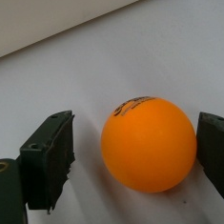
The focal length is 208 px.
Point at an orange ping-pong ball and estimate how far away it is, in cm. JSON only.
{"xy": [148, 143], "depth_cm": 7.4}
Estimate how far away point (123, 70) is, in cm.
13.5
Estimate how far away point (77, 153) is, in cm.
10.6
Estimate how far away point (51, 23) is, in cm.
13.2
